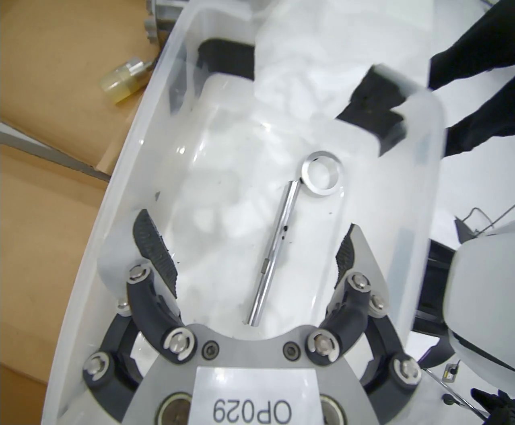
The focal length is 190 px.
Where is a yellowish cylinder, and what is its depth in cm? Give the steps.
Position in the image: (120, 80)
Edge pixels: (105, 94), (153, 62)
Apparent size = √((153 - 105)² + (94 - 62)²) = 58 px
Real size ≈ 5.5 cm
Distance = focal length · real size / apparent size = 190 · 5.5 / 58 = 18.0 cm
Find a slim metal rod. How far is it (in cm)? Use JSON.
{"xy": [273, 249], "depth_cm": 20.2}
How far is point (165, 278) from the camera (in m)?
0.085
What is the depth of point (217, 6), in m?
0.116
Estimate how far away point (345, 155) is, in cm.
22.5
